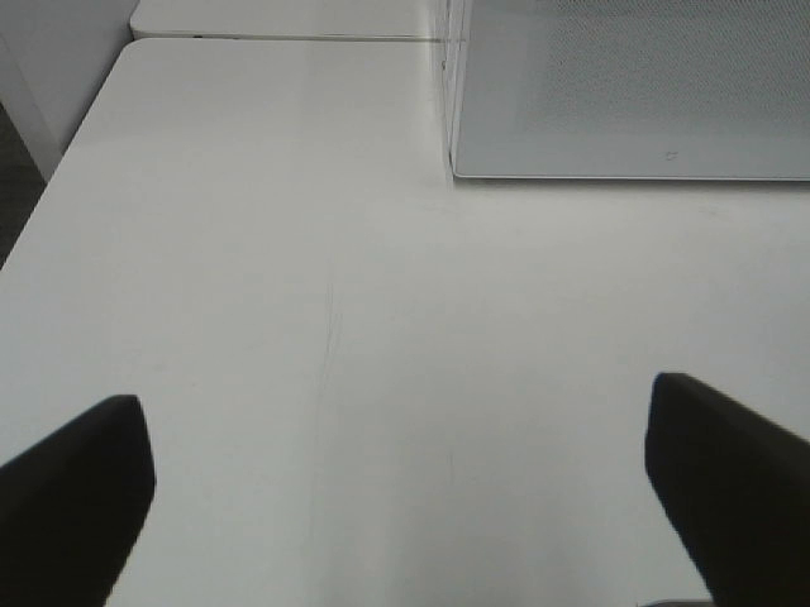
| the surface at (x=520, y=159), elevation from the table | 3.4 cm |
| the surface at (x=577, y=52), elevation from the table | 12.7 cm |
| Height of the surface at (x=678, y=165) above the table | 2.6 cm |
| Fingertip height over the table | 23.9 cm |
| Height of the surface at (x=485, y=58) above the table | 12.4 cm |
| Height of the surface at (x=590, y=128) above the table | 6.4 cm |
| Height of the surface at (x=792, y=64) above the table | 11.8 cm |
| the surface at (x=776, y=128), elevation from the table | 6.4 cm |
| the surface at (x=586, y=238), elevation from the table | 0.0 cm |
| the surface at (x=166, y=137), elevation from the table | 0.0 cm |
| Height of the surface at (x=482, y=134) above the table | 6.0 cm |
